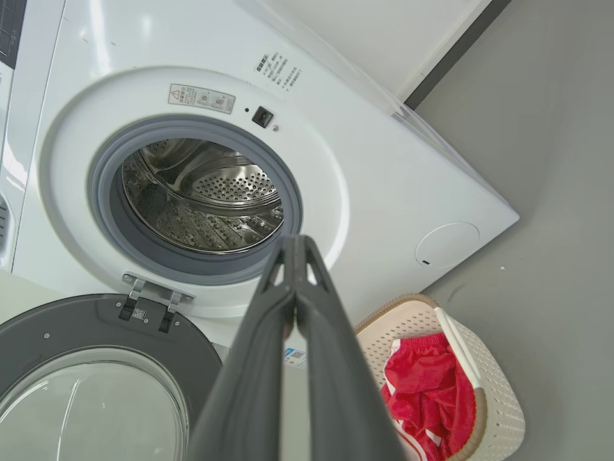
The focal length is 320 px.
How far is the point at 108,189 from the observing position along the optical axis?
474 millimetres

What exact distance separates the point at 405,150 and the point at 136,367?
560mm

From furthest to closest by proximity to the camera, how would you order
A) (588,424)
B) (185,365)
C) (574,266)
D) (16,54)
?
1. (185,365)
2. (574,266)
3. (588,424)
4. (16,54)

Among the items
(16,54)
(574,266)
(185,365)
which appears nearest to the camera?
(16,54)

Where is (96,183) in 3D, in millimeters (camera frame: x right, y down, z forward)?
(-321, -71, 462)

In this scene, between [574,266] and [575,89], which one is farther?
[575,89]

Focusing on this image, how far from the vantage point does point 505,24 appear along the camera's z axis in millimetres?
828

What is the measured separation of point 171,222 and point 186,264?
24.9cm

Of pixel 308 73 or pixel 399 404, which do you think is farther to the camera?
pixel 399 404

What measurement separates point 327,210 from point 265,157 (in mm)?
139

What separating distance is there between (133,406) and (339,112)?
566 millimetres

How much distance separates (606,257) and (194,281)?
675mm

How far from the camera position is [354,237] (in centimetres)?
54.9

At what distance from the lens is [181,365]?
574mm

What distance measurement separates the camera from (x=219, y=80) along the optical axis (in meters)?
0.383

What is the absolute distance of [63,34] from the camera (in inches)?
12.90

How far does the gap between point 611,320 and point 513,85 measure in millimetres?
545

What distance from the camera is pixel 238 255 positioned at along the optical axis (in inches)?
26.10

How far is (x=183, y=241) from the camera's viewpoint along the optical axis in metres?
0.666

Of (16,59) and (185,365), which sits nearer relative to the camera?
(16,59)

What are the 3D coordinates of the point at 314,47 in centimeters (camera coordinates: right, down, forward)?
(0.9, -24.7, 42.5)

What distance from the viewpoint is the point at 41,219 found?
47.9 centimetres

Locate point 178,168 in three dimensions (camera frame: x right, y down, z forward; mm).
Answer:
(-361, -173, 871)
